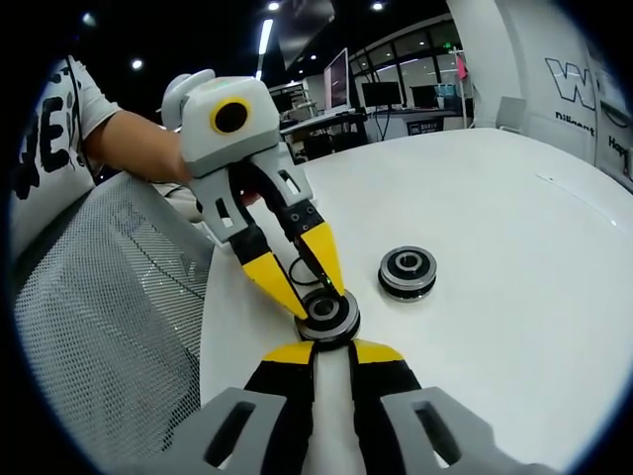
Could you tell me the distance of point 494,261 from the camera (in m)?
0.14

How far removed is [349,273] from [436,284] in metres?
0.07

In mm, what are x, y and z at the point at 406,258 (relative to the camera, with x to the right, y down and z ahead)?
(59, 12, 147)

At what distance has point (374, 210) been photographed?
0.25m

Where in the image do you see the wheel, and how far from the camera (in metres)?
(328, 315), 0.123 metres

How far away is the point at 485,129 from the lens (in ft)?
2.10

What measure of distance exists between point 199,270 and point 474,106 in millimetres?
2828

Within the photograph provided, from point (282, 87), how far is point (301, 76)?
0.56 meters

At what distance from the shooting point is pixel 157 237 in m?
0.22

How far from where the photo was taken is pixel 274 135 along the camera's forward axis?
0.15 m

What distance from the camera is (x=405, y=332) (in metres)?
0.12

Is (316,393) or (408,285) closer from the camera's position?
(316,393)

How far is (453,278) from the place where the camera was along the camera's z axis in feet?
0.46

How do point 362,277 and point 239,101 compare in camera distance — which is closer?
point 239,101

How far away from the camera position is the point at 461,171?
0.975 ft

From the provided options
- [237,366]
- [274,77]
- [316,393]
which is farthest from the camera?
[274,77]

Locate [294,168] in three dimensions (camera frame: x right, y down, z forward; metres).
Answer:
(-0.024, -0.057, 0.154)

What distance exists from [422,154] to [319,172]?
24.0 cm
